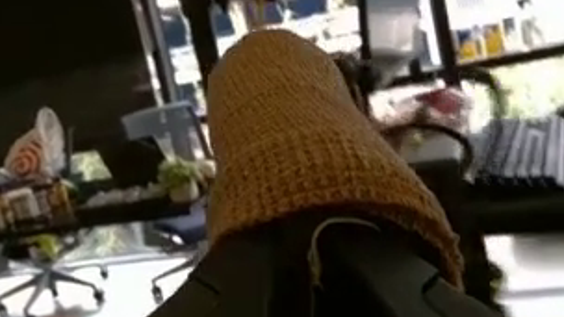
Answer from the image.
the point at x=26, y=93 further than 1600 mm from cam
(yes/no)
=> yes
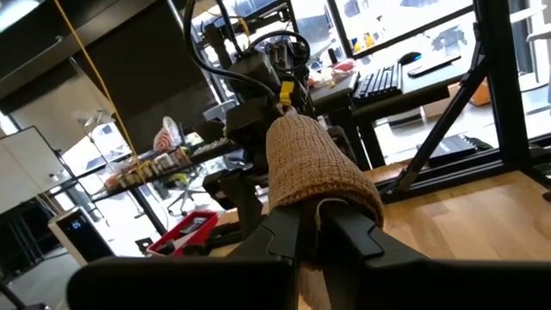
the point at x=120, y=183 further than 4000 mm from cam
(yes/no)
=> no
